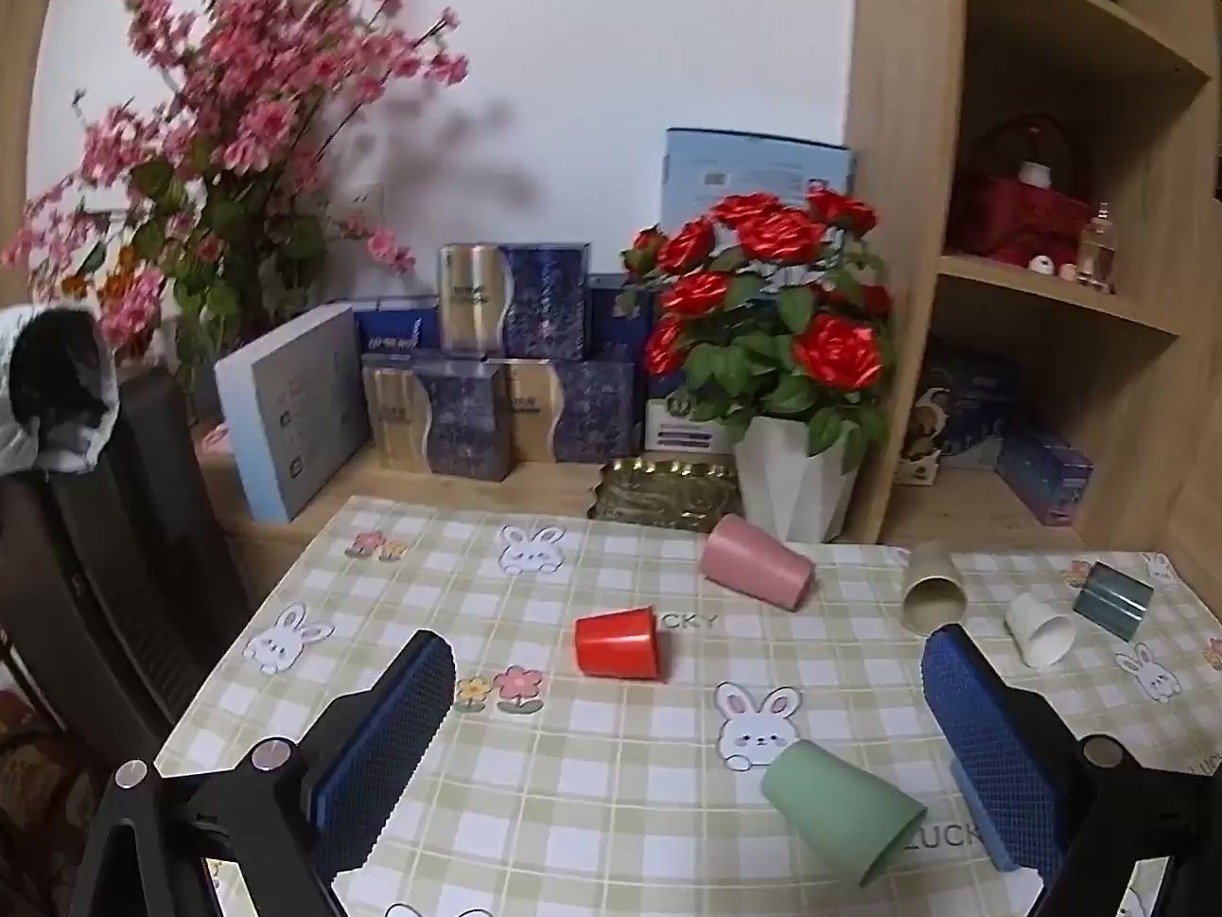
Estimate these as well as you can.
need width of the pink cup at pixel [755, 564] 2.6 inches or so.
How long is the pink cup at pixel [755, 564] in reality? Roughly 4.6 inches at its longest.
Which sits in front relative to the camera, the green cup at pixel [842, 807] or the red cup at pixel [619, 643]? Pretty sure it's the green cup.
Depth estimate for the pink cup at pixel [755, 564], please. It's 22.3 inches away.
